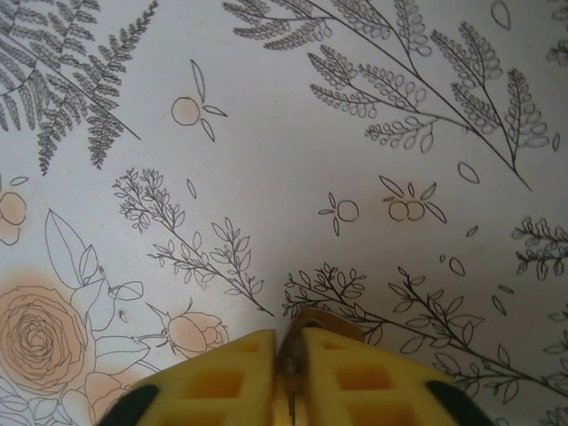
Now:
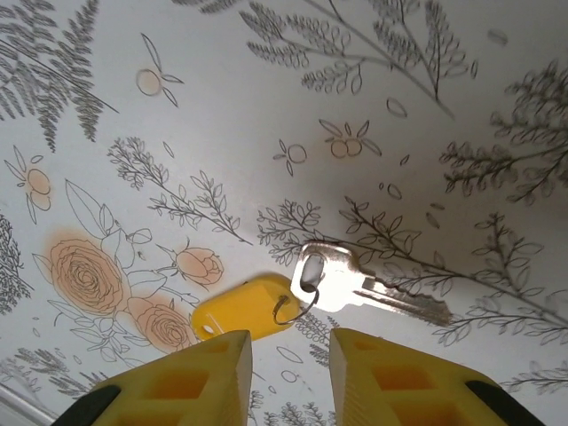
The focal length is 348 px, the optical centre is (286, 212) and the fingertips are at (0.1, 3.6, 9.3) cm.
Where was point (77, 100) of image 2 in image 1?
[93, 120]
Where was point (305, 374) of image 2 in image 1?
out of view
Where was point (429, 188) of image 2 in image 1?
[498, 267]
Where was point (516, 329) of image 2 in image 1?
out of view
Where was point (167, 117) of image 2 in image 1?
[198, 152]
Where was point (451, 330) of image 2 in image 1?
out of view
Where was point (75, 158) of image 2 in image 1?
[70, 185]
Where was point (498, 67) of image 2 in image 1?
out of view
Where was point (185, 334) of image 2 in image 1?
out of view
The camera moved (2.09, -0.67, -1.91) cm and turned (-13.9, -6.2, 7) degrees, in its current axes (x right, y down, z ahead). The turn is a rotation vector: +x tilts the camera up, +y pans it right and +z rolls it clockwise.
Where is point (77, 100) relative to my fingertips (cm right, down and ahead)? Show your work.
In image 1: (93, 120)
Lens distortion: small
Without the rotation = (93, 120) rotated by (13.9, 6.2, -7) degrees = (110, 54)
Parallax in y = 54 − 100 = -46 px
Pixels from centre = 54 − 212 = -158 px
Depth = (focal length × move down − pixels from centre × move ahead) / parallax = (348 × (-0.67) − (-158) × (-1.91)) / (-46) = (-233.16 − 301.78) / (-46) = -534.94 / (-46) = 11.6 cm
Right of the camera = (x − centre x) × depth / focal length = (77 − 286) × 11.6 / 348 = -7.0 cm
Down from the camera = (y − centre y) × depth / focal length = (100 − 212) × 11.6 / 348 = -3.7 cm
From the fingertips = (right, down, depth) − fingertips = (-7.0, -3.7, 11.6) − (0.1, 3.6, 9.3) = (-7.1, -7.3, 2.3) cm
Between the fingers? no
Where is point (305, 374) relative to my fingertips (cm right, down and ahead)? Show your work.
In image 1: out of view, so can't triangulate
Depth by eye ≈ 13.6 cm
Right of the camera = (x − centre x) × depth / focal length = (305 − 286) × 13.6 / 348 = 0.7 cm
Down from the camera = (y − centre y) × depth / focal length = (374 − 212) × 13.6 / 348 = 6.3 cm
From the fingertips = (right, down, depth) − fingertips = (0.7, 6.3, 13.6) − (0.1, 3.6, 9.3) = (0.6, 2.7, 4.3) cm
Between the fingers? no
